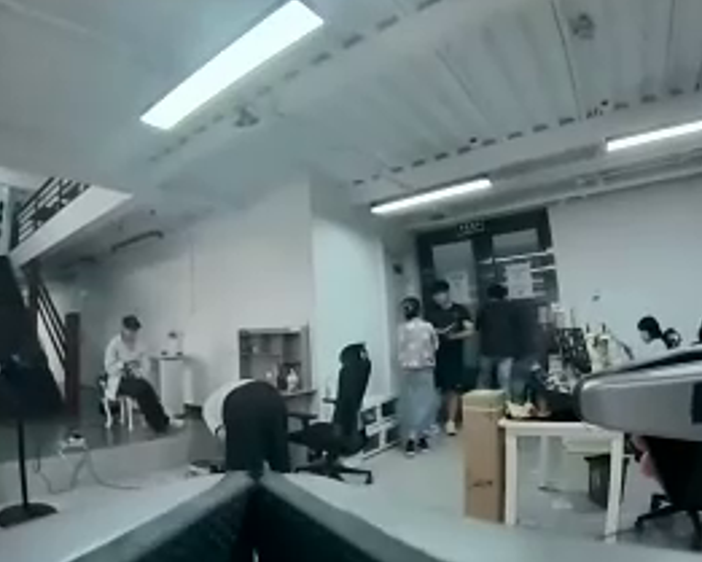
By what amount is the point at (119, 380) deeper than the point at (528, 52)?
3.4 ft

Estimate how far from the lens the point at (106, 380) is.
11.5 ft

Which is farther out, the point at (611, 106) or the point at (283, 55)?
the point at (611, 106)

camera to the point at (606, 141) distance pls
9.8 ft

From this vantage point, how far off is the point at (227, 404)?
8.8 ft

